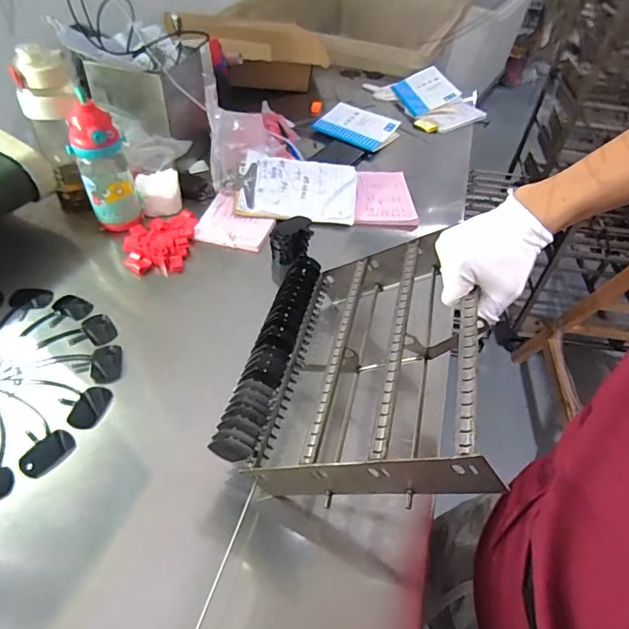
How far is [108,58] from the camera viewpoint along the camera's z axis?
76.2 cm

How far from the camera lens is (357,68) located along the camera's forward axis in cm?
127.3

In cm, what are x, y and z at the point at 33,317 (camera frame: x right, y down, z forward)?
(-41.3, 0.5, 67.9)

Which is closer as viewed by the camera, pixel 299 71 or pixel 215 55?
pixel 215 55

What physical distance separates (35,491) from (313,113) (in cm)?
102.4

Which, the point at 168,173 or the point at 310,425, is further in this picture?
the point at 168,173

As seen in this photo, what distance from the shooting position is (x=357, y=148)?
102.2 centimetres

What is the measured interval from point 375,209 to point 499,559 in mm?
602

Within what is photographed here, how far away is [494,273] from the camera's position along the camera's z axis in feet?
1.462

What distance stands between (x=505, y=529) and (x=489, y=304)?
0.800 ft

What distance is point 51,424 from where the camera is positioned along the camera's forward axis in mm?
557

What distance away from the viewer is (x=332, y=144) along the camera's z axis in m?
1.042

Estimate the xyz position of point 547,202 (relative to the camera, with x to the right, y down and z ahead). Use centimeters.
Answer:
(22.5, -10.8, 44.6)

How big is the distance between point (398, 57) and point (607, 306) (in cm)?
93.8

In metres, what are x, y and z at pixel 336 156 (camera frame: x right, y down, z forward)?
(0.047, -0.342, 1.000)

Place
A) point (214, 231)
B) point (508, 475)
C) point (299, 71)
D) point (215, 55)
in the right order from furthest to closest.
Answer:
1. point (508, 475)
2. point (299, 71)
3. point (215, 55)
4. point (214, 231)

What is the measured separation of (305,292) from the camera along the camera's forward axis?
23.43 inches

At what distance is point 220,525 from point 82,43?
0.981 meters

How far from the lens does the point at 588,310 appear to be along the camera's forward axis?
1389 millimetres

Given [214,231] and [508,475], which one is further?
[508,475]

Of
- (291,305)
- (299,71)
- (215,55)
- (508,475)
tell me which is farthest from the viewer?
(508,475)

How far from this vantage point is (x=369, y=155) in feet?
3.325

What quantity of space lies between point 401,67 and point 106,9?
819 millimetres
